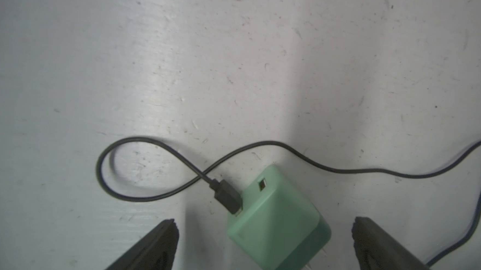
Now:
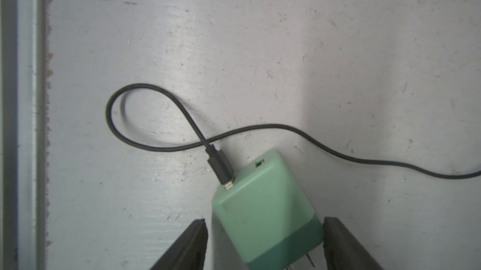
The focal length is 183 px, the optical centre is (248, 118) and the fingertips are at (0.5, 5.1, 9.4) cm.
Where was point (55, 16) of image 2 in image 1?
out of view
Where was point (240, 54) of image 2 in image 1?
[199, 57]
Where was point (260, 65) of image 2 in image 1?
[220, 69]
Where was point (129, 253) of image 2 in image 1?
[79, 253]
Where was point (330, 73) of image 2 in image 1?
[291, 82]
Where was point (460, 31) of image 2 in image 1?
[416, 51]
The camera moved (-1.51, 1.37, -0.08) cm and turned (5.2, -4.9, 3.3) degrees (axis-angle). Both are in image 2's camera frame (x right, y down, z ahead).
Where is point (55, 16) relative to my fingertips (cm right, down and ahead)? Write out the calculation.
In image 1: out of view, so can't triangulate
Depth ≈ 9.6 cm
Right of the camera ≈ -10.2 cm
Down from the camera ≈ -5.0 cm
From the fingertips = (right, down, depth) − fingertips = (-10.2, -5.0, 9.6) − (0.5, 5.1, 9.4) = (-10.7, -10.1, 0.2) cm
Would the fingertips close on that exact spot? no
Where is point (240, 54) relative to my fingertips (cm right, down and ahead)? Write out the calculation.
In image 1: (199, 57)
Lens distortion: small
Without the rotation = (199, 57) rotated by (-5.2, 4.9, -3.3) degrees = (214, 78)
Disparity in x = 214 − 240 = -26 px
Pixels from centre = 214 − 248 = -34 px
Depth = (focal length × move right − pixels from centre × move ahead) ÷ disparity = (183 × (-1.51) − (-34) × (-0.08)) ÷ (-26) = (-276.33 − 2.72) ÷ (-26) = -279.05 ÷ (-26) = 10.7 cm
Right of the camera ≈ -0.4 cm
Down from the camera ≈ -3.5 cm
From the fingertips = (right, down, depth) − fingertips = (-0.4, -3.5, 10.7) − (0.5, 5.1, 9.4) = (-0.9, -8.6, 1.3) cm
Would the fingertips close on that exact spot? no
